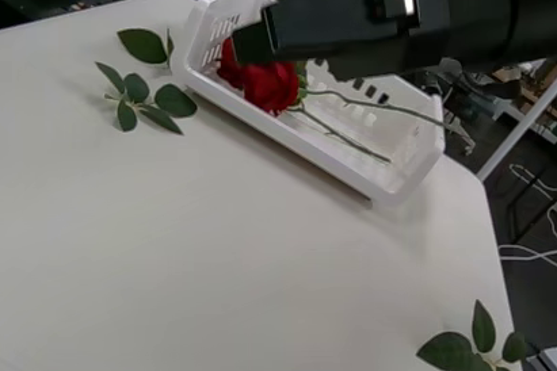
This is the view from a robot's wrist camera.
Q1. If you trim the photo inward from its right edge, which gets cut off first, the red flower @ (x=273, y=88) or the broad leaf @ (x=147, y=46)?
A1. The red flower

Q2. Viewing this photo the right way up, on which side of the broad leaf does the red flower @ (x=273, y=88) appear: right or left?
A2. Right

